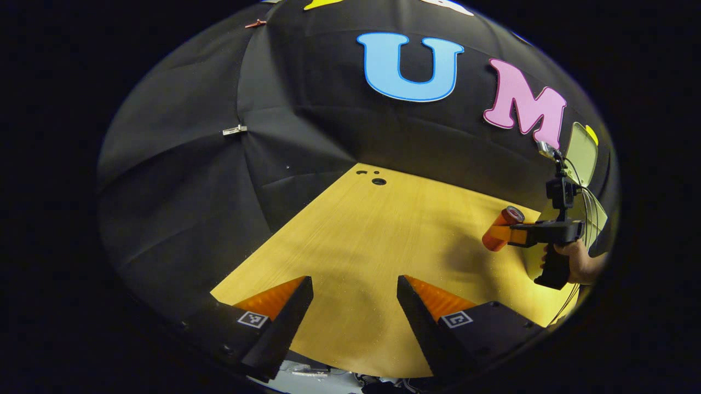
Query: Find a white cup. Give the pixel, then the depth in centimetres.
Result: I can't see the white cup here.
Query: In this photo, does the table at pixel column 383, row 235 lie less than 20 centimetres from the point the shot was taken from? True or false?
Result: false
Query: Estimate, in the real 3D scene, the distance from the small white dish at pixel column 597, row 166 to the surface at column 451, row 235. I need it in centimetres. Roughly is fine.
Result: I don't see any small white dish in this image.
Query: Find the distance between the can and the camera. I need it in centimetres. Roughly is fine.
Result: 30 centimetres
